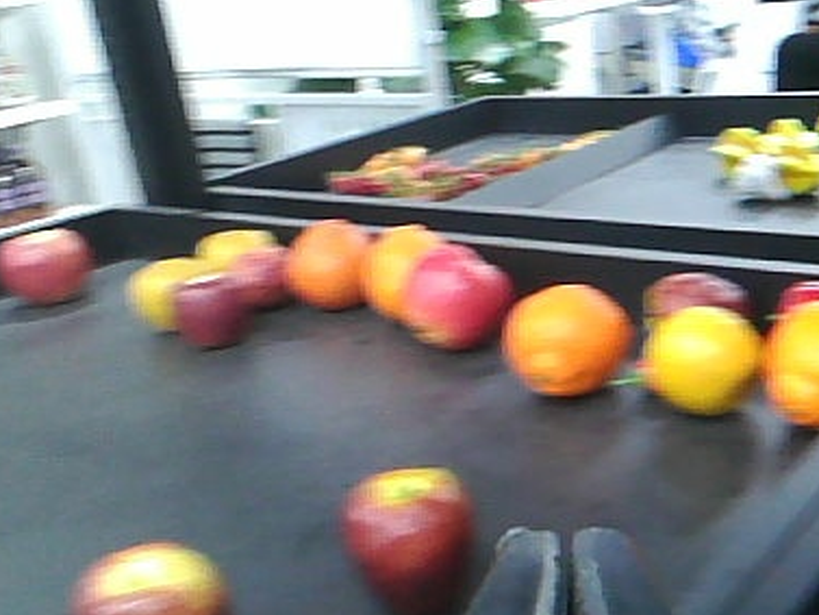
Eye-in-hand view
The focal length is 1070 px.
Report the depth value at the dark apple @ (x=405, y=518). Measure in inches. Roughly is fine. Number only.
22
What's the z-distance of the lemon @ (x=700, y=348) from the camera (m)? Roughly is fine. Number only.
0.77
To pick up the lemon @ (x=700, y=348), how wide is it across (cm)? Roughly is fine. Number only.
8
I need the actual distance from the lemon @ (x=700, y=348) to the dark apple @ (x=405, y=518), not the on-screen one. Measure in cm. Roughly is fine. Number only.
29
